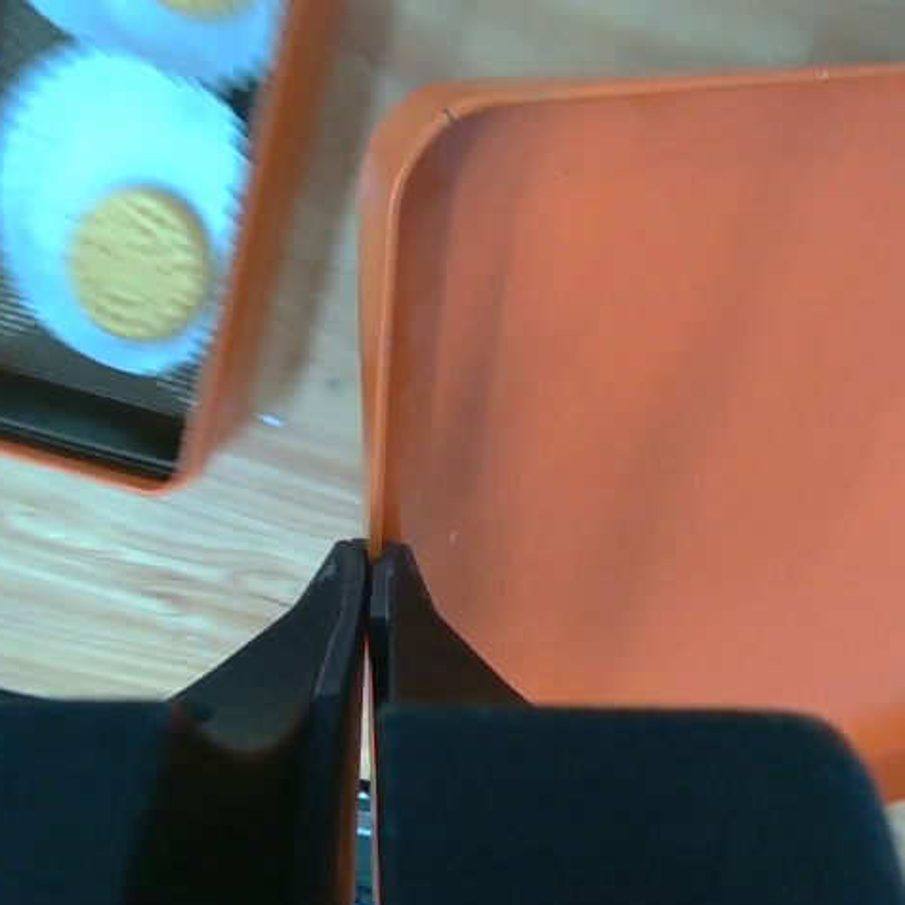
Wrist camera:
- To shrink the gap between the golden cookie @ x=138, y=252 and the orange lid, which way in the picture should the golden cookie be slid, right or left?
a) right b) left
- a
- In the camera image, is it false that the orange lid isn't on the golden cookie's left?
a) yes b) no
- b
